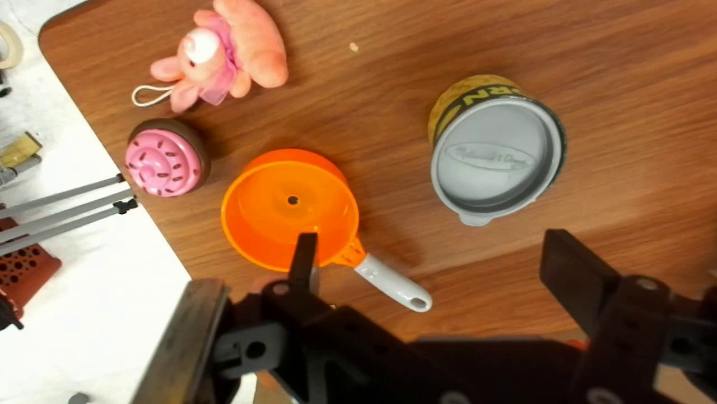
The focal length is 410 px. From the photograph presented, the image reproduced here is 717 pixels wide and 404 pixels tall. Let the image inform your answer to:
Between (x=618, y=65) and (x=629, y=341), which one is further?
(x=618, y=65)

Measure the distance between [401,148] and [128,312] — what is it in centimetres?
145.6

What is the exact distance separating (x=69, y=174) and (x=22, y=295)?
0.377 metres

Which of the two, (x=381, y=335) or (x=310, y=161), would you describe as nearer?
(x=381, y=335)

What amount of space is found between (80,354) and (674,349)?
1.867 meters

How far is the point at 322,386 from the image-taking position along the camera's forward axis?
3.88 inches

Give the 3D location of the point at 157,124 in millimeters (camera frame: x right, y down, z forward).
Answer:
(-119, -46, 244)

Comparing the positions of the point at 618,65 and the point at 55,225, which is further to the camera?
the point at 55,225

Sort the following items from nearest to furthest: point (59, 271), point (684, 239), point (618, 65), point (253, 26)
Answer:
point (253, 26) → point (618, 65) → point (684, 239) → point (59, 271)

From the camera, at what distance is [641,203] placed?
278 millimetres

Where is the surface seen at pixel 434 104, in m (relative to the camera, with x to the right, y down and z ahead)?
(0.048, -0.061, 0.256)

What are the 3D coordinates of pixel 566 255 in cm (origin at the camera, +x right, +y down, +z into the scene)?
(7.3, 1.9, 14.4)

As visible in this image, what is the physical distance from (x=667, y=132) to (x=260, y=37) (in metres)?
0.250

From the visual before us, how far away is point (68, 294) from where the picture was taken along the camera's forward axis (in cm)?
138.4

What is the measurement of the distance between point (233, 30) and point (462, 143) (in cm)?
13.4

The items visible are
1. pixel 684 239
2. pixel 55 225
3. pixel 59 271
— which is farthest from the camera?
pixel 59 271

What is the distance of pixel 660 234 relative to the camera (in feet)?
0.945

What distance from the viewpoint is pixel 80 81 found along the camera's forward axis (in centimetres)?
26.3

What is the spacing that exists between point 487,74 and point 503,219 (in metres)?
0.103

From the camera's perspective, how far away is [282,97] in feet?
0.852

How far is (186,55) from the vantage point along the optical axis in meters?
0.220

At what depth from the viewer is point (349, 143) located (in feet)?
0.891

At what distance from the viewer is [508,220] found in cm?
29.2
